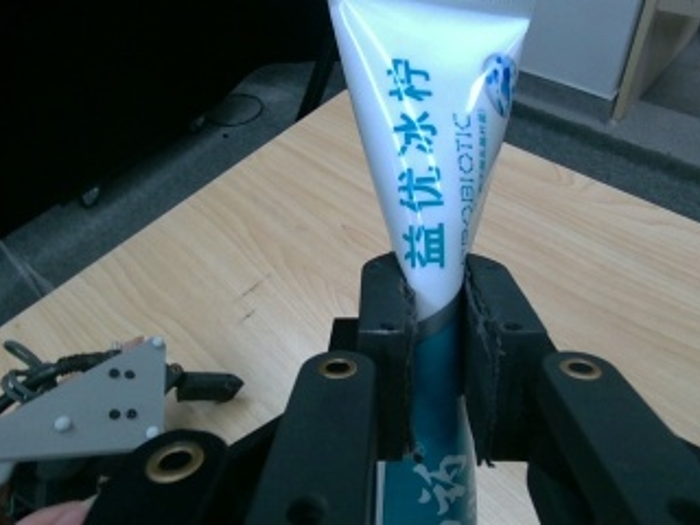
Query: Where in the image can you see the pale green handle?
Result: not in frame
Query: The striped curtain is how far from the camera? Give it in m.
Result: not in view
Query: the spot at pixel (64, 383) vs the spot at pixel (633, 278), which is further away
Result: the spot at pixel (633, 278)
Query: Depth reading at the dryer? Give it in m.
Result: can't see any dryer
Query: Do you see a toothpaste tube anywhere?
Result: yes
